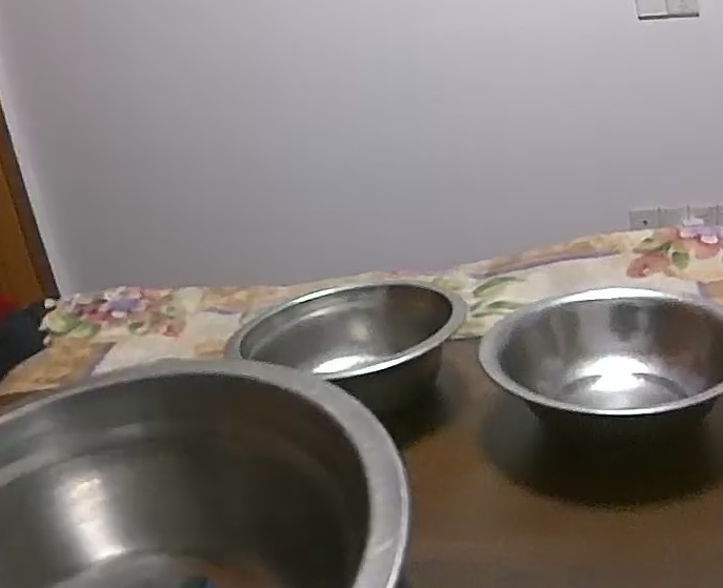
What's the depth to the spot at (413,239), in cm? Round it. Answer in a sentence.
In this image, the depth of the spot at (413,239) is roughly 218 centimeters.

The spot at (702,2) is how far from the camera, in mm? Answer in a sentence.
The range from the camera to the spot at (702,2) is 1798 millimeters.

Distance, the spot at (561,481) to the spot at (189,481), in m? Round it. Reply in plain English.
Straight-line distance, the spot at (561,481) to the spot at (189,481): 0.18 meters.

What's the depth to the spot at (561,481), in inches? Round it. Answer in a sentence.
The spot at (561,481) appears at a camera distance of 12 inches.

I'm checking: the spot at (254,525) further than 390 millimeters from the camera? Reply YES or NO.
NO

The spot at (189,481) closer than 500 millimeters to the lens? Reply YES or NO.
YES

